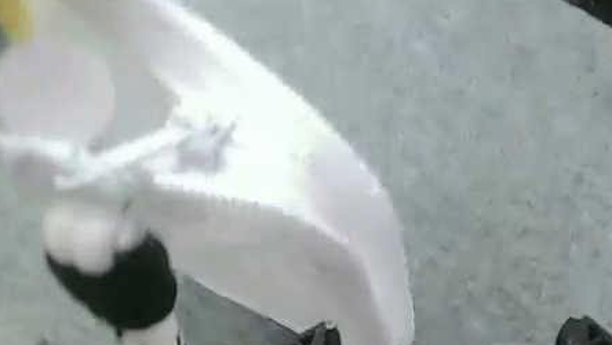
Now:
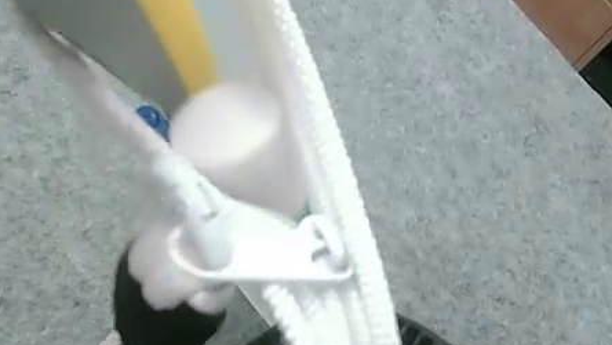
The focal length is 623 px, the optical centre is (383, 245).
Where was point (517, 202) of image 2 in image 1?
[518, 135]
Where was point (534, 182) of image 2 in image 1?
[531, 112]
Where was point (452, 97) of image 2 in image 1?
[429, 52]
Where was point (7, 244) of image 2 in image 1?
[45, 296]
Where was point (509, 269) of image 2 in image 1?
[525, 202]
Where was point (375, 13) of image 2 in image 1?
out of view
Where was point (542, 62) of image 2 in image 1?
out of view
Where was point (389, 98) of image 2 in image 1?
[366, 71]
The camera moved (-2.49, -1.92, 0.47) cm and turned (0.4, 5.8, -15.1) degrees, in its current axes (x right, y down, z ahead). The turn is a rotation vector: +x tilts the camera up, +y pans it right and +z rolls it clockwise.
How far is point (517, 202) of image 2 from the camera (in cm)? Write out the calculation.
Match in image 1: (518, 135)
Lens distortion: small
Corrected for the turn = (518, 135) rotated by (-0.4, -5.8, 15.1) degrees = (477, 171)
Parallax in x = 477 - 517 = -40 px
Pixels from centre = 477 - 383 = 94 px
Depth = (focal length × move right - pixels from centre × move ahead) / parallax = (623 × (-2.49) - 94 × 0.47) / (-40) = (-1551.27 - 44.18) / (-40) = -1595.45 / (-40) = 39.9 cm
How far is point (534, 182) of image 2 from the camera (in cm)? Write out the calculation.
Match in image 1: (531, 112)
Lens distortion: small
Corrected for the turn = (531, 112) rotated by (-0.4, -5.8, 15.1) degrees = (494, 153)
Parallax in x = 494 - 534 = -40 px
Pixels from centre = 494 - 383 = 111 px
Depth = (focal length × move right - pixels from centre × move ahead) / parallax = (623 × (-2.49) - 111 × 0.47) / (-40) = (-1551.27 - 52.17) / (-40) = -1603.44 / (-40) = 40.1 cm
